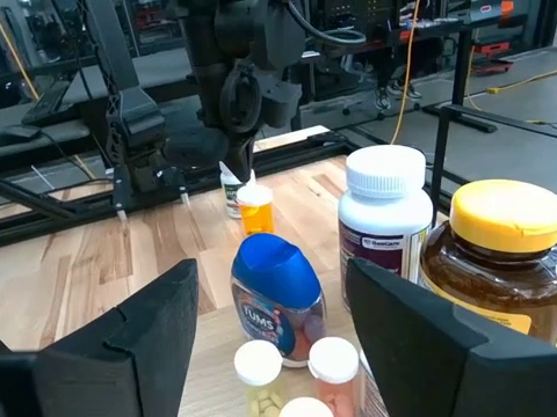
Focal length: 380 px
Which is smaller in real life, the yellow cap at (507, 214) or the blue-capped bottle at (277, 295)?
A: the blue-capped bottle
B: the yellow cap
B
Going by the photo, to move the small orange bottle at (254, 196) to where the white bottle at (386, 203) is, would you go right or left?
A: right
B: left
A
In relation to the white bottle at (386, 203), is the yellow cap at (507, 214) right or left in the image?
A: right
B: left
A
how far and which way, in camera directions (left/right, up/down, forward/back), is the blue-capped bottle at (277, 295) from the yellow cap at (507, 214)?
A: right 10 centimetres, then up 5 centimetres, then forward 6 centimetres
B: left 10 centimetres, then up 5 centimetres, then forward 6 centimetres
C: left 10 centimetres, then down 5 centimetres, then forward 6 centimetres
D: right 10 centimetres, then down 5 centimetres, then forward 6 centimetres
C
Image-space vertical direction needed to move the small orange bottle at (254, 196) onto the blue-capped bottle at (277, 295): up or down?
A: down
B: up
A
If the gripper picked up the small orange bottle at (254, 196), would it bring it closer to the camera or farther from the camera to place it at the yellow cap at (507, 214)?
A: farther
B: closer
B
